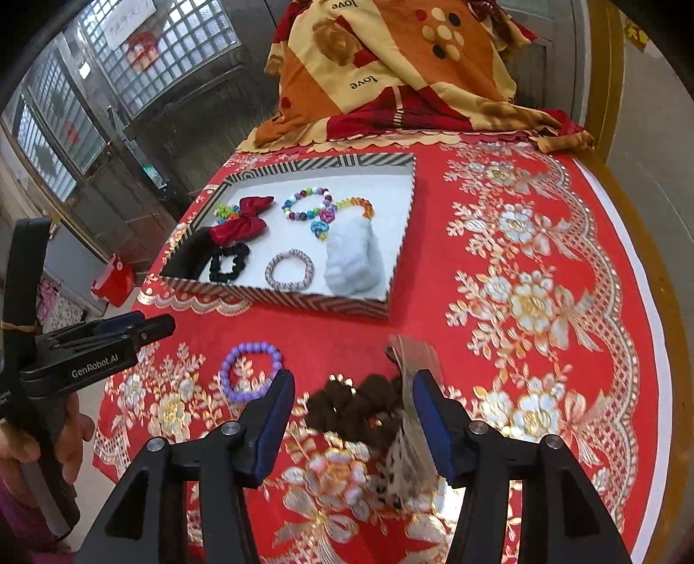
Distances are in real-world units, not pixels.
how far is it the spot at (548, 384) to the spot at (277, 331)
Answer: about 25.8 cm
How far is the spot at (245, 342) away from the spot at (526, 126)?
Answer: about 58.2 cm
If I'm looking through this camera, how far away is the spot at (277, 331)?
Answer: about 26.2 cm
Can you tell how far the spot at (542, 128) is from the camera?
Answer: about 32.5 cm
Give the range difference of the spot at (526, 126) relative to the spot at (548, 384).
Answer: about 15.8 cm
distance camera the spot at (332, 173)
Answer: about 36.3 cm
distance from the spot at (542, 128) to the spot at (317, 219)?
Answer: about 47.5 cm
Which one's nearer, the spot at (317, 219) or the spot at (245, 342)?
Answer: the spot at (245, 342)
